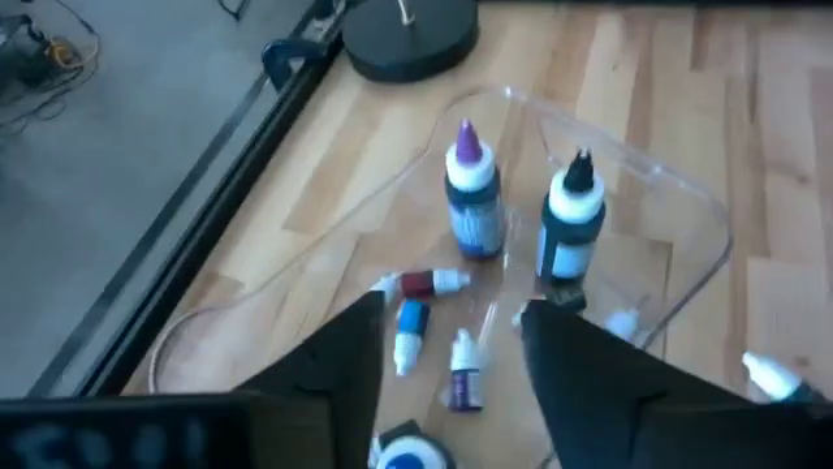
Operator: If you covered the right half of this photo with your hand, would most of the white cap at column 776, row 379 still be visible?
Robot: no
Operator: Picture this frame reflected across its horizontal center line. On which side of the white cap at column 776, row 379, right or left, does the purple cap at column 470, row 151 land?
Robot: left
